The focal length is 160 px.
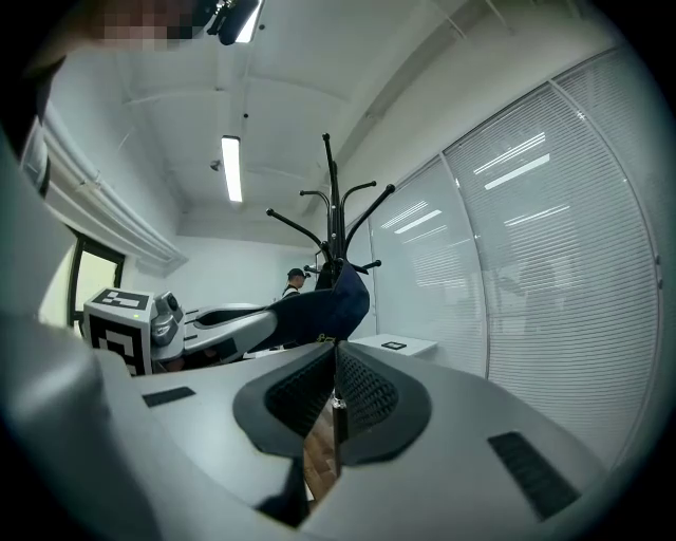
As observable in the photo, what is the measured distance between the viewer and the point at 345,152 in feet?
7.243

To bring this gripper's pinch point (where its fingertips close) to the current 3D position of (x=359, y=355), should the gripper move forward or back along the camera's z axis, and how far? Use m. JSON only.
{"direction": "back", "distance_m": 0.021}

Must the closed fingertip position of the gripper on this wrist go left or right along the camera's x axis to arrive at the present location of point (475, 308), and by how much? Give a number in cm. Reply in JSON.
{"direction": "right", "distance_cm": 91.7}

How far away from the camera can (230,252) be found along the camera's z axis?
2.941m

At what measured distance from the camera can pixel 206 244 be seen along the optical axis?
8.912ft

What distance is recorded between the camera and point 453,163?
951 mm

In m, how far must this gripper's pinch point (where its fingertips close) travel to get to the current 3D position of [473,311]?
1.205

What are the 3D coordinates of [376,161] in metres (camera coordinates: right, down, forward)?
(0.474, -1.331, 1.762)

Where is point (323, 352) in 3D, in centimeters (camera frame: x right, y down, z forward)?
(-0.9, 5.4, 9.3)

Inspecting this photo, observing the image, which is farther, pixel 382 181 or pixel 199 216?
pixel 199 216

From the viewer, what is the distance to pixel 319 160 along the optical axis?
223.6 centimetres

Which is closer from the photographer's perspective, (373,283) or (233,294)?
(373,283)

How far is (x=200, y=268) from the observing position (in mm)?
2605

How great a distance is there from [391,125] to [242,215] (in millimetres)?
3230

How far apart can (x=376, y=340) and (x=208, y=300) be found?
315.4cm

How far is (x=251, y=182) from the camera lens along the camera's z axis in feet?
8.096

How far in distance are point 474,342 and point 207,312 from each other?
134.3cm

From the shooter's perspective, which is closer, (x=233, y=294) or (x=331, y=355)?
(x=331, y=355)

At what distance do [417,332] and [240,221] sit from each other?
3.708 metres

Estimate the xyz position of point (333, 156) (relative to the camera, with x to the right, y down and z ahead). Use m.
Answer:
(-0.084, -1.702, 2.179)

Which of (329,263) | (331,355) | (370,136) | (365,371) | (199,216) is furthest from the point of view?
(199,216)

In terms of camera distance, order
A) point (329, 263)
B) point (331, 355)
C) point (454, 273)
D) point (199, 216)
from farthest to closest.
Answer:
1. point (199, 216)
2. point (454, 273)
3. point (329, 263)
4. point (331, 355)

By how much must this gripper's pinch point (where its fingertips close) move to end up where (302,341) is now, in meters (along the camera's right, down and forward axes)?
(-0.038, 0.040, 0.080)

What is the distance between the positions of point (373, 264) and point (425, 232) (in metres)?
1.029

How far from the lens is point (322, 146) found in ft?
6.597

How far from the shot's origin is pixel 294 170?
2.409 metres

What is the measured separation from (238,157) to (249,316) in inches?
82.06
